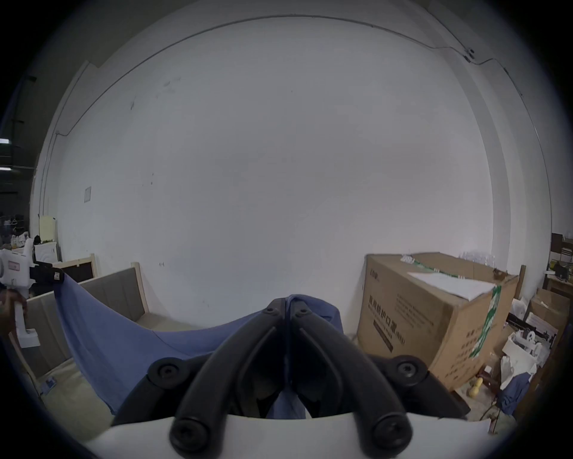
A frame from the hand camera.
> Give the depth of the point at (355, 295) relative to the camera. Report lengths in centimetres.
Depth: 83.8cm.
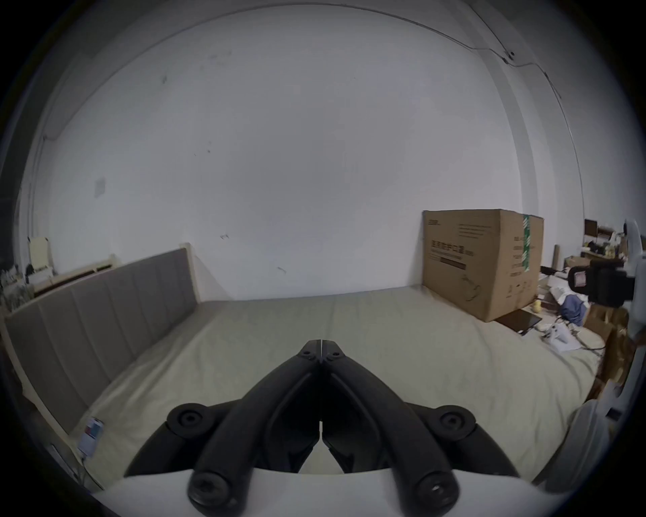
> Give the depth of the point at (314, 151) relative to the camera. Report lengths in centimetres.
Depth: 99.8cm.
